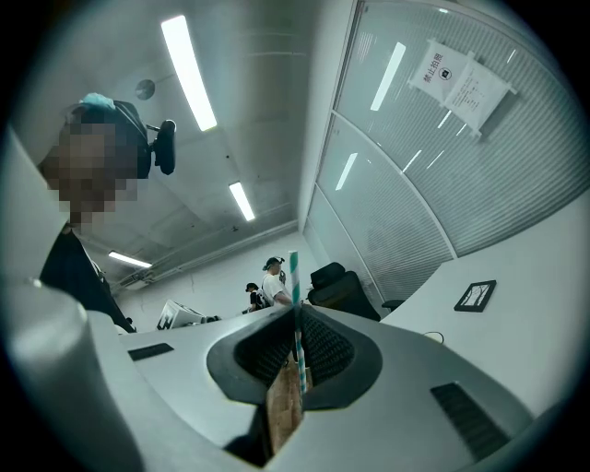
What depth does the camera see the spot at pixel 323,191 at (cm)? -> Close to 205.1cm.
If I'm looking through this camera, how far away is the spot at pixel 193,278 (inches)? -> 141.9in.
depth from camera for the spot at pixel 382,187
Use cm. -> Close to 104.7cm.
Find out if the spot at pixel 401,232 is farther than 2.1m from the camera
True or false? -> False
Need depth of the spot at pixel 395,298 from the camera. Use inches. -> 51.1in from the camera.
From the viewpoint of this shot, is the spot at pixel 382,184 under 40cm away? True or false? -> False
